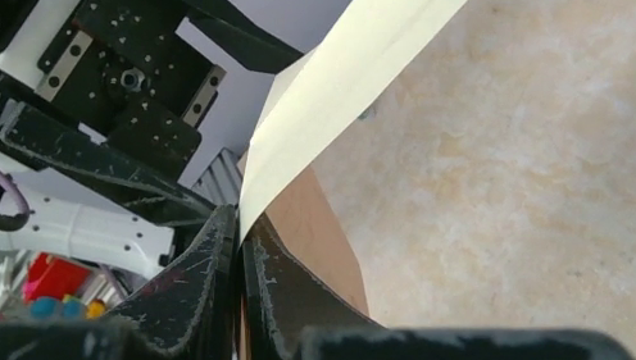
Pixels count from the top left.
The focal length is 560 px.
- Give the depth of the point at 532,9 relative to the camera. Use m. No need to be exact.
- 0.60m
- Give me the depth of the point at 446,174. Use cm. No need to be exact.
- 59cm
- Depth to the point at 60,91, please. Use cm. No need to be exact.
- 27cm
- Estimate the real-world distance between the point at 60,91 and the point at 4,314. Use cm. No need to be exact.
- 129cm
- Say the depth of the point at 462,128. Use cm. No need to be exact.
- 60cm
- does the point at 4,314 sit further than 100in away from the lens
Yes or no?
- no
